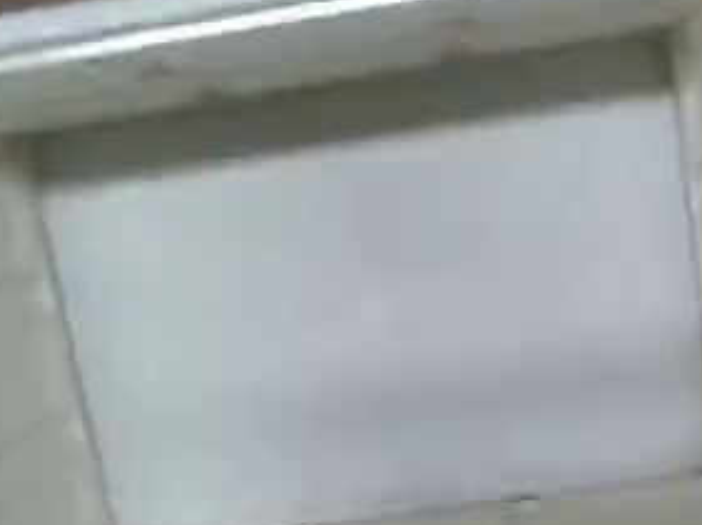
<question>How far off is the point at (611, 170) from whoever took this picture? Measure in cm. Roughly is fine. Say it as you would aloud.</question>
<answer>Fifty-three centimetres.</answer>
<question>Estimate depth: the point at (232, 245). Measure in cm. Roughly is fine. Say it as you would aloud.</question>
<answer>Fifty-five centimetres.</answer>
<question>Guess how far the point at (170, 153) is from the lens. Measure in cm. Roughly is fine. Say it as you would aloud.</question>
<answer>Fifty-five centimetres.</answer>
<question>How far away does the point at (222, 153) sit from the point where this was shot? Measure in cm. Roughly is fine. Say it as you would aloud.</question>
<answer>Fifty-five centimetres.</answer>
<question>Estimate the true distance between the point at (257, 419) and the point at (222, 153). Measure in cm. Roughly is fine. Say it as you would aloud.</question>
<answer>Fifteen centimetres.</answer>
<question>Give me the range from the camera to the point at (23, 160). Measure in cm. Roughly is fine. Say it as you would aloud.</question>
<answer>Fifty-six centimetres.</answer>
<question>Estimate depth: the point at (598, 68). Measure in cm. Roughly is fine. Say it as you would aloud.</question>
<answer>Fifty-two centimetres.</answer>
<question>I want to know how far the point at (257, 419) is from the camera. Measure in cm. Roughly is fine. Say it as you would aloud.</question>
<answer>Fifty-six centimetres.</answer>
